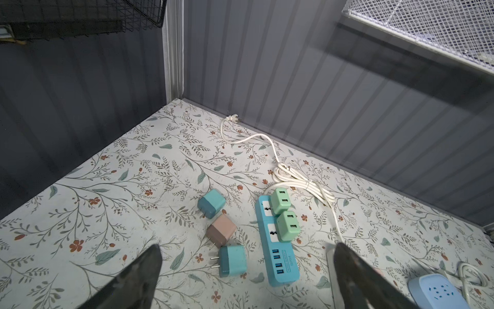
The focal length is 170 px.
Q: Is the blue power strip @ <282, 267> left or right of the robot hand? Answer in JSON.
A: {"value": "right"}
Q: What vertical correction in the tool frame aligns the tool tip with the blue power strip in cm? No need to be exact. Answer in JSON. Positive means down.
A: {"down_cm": 22}
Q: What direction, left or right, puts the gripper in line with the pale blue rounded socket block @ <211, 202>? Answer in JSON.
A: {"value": "left"}
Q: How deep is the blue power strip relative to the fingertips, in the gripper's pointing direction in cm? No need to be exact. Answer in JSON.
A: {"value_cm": 13}
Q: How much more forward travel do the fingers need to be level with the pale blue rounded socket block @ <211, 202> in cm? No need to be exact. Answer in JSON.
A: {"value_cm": 22}
